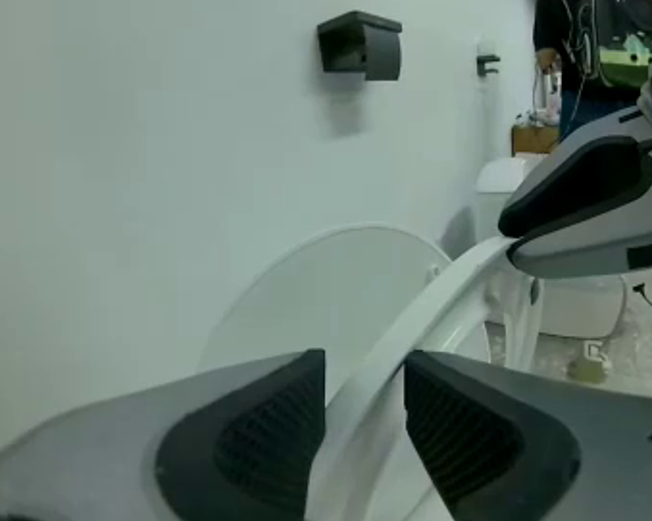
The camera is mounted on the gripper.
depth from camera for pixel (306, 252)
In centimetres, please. 20.9 centimetres
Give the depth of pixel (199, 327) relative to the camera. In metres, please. 0.468 metres
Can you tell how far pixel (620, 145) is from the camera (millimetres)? 104 millimetres
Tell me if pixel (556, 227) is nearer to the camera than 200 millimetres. yes
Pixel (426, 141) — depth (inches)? 34.1 inches
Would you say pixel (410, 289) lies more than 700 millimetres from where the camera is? no
